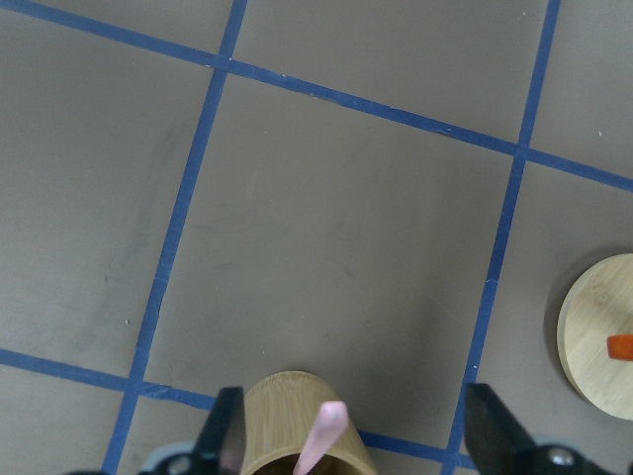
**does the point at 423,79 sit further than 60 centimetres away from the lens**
no

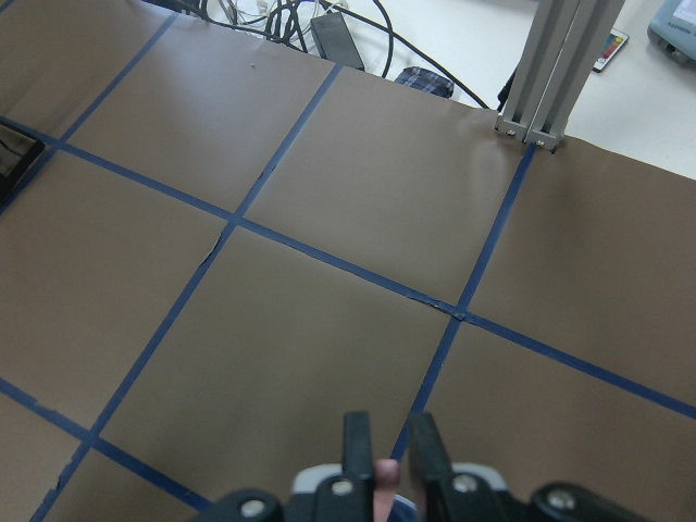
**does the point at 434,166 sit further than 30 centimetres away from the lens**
yes

